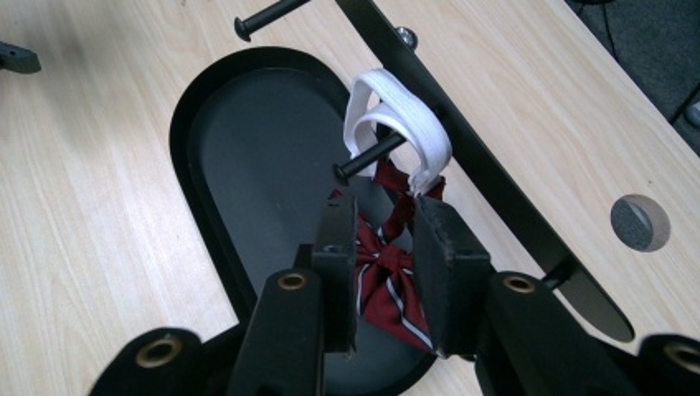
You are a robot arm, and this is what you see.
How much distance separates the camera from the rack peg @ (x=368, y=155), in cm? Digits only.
12.1
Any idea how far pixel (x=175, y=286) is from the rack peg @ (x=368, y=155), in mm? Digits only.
238
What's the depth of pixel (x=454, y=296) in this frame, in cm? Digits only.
7.2
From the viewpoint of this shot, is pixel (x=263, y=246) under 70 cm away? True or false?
True
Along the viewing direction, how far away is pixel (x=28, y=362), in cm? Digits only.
27.3
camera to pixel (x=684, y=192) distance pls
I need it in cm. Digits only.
30.8
